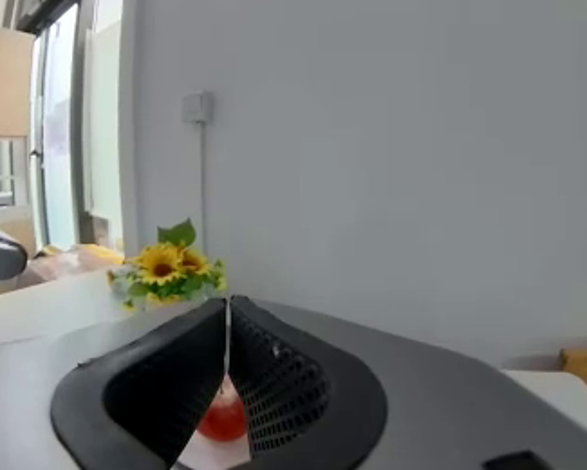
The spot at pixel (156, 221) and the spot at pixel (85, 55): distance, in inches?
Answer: Around 56.5 in.
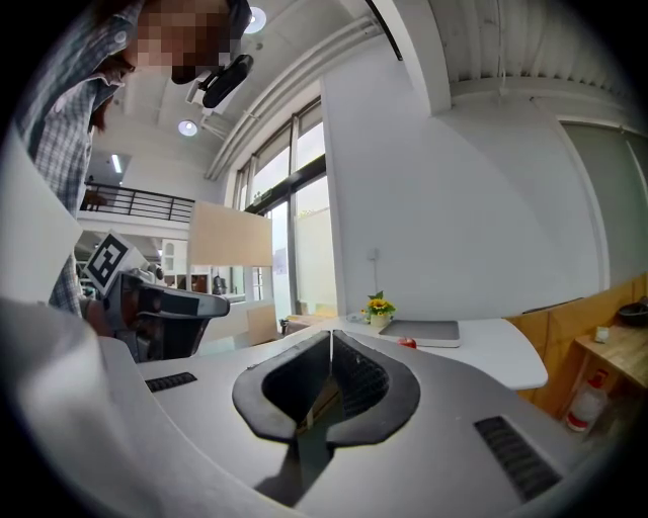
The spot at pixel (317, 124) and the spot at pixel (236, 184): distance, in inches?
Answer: Around 118.1 in.
